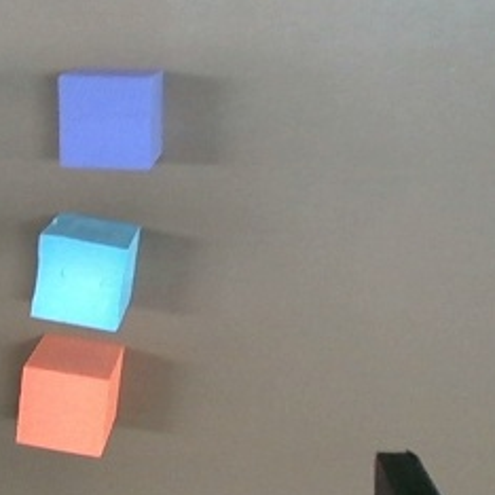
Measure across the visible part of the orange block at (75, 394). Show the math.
True size ≈ 6.7 cm
Opposite edges: (22, 388), (116, 400)
Size in the image = √((116 − 22)² + (400 − 388)²) = 95 px
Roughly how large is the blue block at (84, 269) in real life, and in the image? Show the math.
True size ≈ 7.6 cm
Opposite edges: (75, 325), (93, 219)
Size in the image = √((93 − 75)² + (325 − 219)²) = 108 px
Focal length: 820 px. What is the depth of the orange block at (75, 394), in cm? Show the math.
Distance from the camera = focal length × true size / size in the image = 820 × 6.7 / 95 = 57.8 cm
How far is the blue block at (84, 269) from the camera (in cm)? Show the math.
Distance from the camera = focal length × true size / size in the image = 820 × 7.6 / 108 = 57.7 cm
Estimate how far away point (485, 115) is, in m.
0.558
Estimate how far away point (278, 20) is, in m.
0.558
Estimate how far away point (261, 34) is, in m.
0.562
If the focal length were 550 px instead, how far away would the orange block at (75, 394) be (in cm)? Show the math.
Distance from the camera = focal length × true size / size in the image = 550 × 6.7 / 95 = 38.8 cm
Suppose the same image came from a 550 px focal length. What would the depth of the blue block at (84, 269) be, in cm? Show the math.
Distance from the camera = focal length × true size / size in the image = 550 × 7.6 / 108 = 38.7 cm
